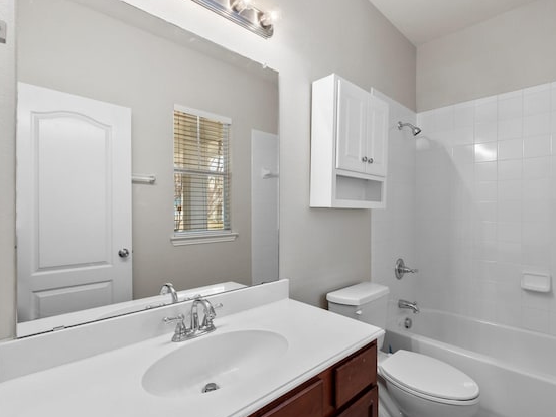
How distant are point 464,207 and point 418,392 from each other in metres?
1.50

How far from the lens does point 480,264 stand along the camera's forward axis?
2.27m

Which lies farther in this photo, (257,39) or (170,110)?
(257,39)

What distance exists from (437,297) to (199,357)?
2107mm

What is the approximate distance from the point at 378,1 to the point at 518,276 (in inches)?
82.4

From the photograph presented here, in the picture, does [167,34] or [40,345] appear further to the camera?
[167,34]

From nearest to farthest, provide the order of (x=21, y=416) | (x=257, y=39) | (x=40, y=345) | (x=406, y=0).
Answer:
(x=21, y=416), (x=40, y=345), (x=257, y=39), (x=406, y=0)

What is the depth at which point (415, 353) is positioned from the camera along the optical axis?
173 centimetres

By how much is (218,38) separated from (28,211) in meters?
0.90

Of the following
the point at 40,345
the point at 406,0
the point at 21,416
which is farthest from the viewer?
the point at 406,0

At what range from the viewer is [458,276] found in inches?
93.1

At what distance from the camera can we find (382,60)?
87.3 inches

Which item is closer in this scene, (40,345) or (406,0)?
(40,345)

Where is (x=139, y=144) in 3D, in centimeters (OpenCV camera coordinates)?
(-46, -21, 108)

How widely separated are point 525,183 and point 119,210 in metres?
2.42

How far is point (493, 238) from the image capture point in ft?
7.26

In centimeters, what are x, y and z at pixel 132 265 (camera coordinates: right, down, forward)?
(-48, 19, 108)

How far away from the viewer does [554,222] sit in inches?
77.1

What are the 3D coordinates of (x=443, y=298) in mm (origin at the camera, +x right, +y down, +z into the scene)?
(1309, 711, 2431)

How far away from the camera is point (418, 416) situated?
1.43 meters

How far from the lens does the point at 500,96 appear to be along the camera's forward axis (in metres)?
2.18

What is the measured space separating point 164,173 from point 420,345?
1717mm

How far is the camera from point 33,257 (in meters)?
0.91
